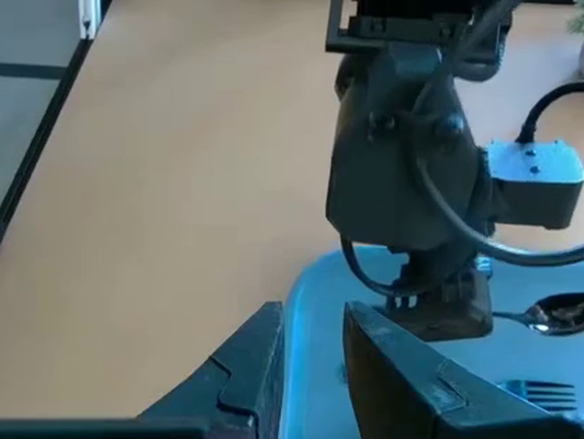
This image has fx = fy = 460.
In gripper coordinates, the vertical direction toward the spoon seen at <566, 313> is down.
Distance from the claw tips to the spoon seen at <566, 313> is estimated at 0.272 m.
